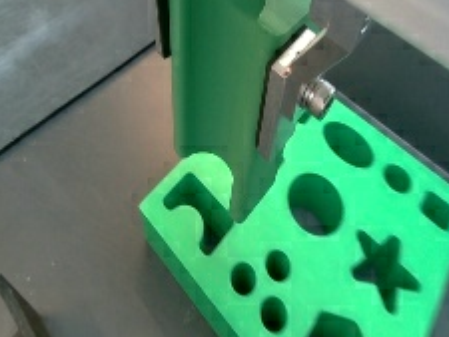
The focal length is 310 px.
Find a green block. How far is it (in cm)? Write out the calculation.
Location: (354, 246)
Edges: (220, 334), (434, 171)
Apparent span = sqrt((434 - 220)**2 + (334 - 171)**2) = 269 px
True span ~ 24.7 cm
Distance from the camera = focal length * true span / apparent span = 310 * 24.7 / 269 = 28.5 cm
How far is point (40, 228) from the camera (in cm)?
33.3
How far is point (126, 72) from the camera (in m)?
0.45
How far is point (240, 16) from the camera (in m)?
0.14
